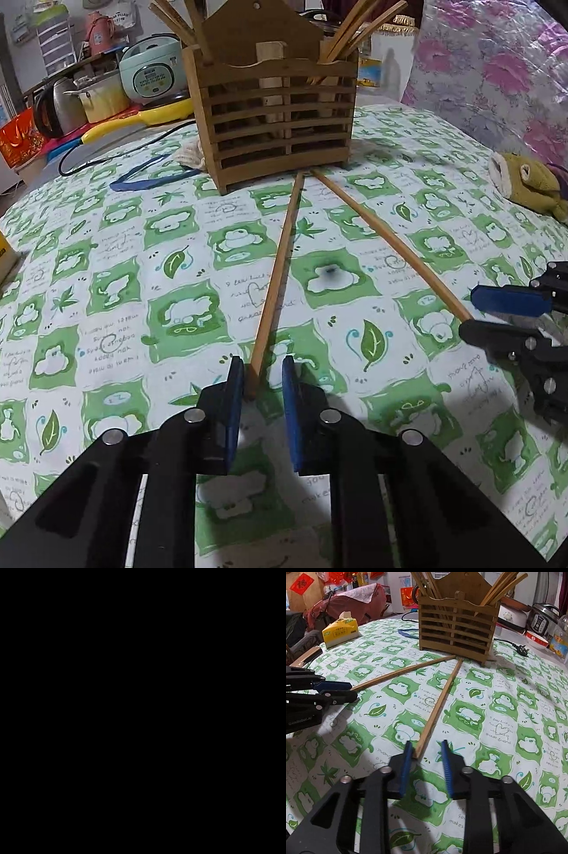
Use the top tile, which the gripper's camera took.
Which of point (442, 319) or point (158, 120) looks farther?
point (158, 120)

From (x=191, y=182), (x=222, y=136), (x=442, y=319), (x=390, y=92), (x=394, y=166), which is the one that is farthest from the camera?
(x=390, y=92)

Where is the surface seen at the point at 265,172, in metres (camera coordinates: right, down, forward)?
(-0.015, -0.104, 0.234)

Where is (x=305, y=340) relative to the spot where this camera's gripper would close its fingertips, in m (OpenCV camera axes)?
(0.021, -0.013, 0.008)

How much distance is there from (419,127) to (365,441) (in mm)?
523

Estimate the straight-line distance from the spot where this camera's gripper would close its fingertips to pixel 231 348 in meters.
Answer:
0.019

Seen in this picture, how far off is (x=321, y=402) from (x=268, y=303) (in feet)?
0.240

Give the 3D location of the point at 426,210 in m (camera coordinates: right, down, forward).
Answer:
(0.130, -0.068, 0.215)

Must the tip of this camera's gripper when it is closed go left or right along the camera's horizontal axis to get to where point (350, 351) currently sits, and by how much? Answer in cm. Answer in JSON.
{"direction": "right", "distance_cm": 4.4}

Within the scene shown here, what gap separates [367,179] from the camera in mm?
244

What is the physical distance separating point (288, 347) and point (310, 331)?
15mm

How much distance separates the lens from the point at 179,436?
0.059 m

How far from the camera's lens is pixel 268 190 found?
230 millimetres

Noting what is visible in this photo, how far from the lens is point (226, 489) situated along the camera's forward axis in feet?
0.286

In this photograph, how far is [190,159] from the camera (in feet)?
0.829

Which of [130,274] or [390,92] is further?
[390,92]

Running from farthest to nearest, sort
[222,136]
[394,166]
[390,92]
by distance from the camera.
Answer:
[390,92]
[394,166]
[222,136]

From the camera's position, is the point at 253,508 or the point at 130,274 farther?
the point at 130,274

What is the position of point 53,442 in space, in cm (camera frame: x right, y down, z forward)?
(-12.5, 8.6, 8.6)

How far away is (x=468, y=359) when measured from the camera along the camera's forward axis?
0.126 m

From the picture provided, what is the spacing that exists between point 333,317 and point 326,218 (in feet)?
0.295

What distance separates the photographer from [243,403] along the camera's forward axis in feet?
0.376

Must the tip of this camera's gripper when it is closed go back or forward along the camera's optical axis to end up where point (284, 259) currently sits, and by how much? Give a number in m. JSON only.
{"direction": "forward", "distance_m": 0.046}

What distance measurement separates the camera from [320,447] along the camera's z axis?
0.223ft

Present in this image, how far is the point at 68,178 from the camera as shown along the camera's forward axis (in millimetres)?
311

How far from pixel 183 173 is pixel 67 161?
0.355 meters

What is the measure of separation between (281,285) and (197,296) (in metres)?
0.050
